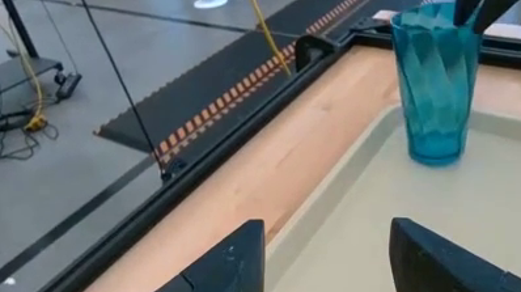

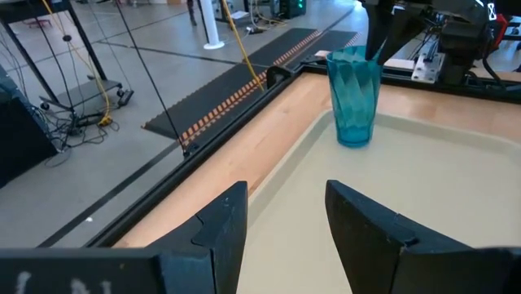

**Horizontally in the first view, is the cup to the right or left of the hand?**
Right.

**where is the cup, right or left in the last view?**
Right.

